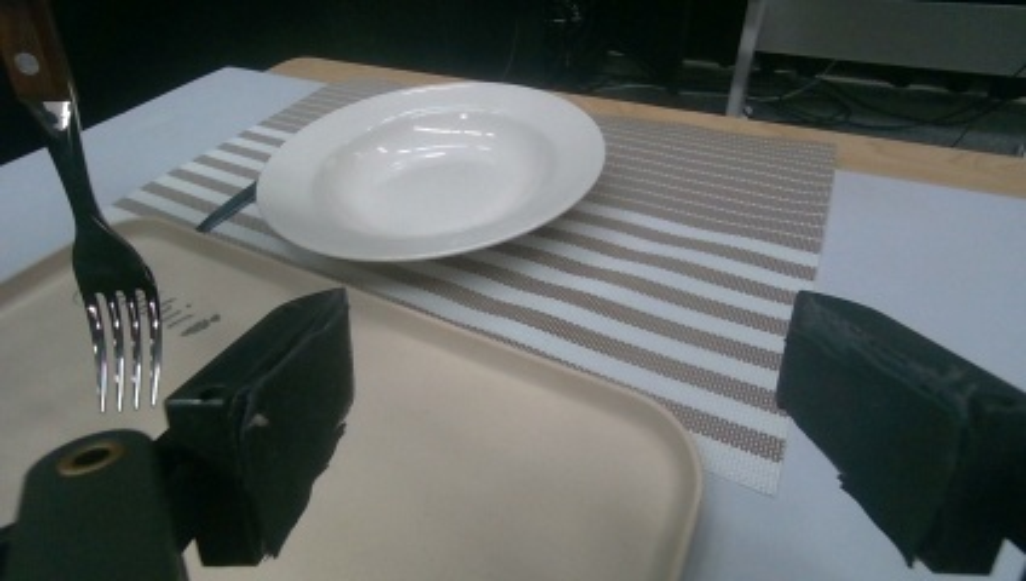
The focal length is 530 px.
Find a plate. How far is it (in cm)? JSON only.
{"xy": [431, 165], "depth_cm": 37.1}
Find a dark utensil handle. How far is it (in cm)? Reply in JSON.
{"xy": [231, 209], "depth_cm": 36.0}
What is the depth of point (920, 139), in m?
1.53
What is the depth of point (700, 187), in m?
0.34
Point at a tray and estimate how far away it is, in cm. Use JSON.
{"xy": [485, 482], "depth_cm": 20.1}
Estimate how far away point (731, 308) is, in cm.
25.9
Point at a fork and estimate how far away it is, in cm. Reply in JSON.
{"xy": [114, 315], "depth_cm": 18.6}
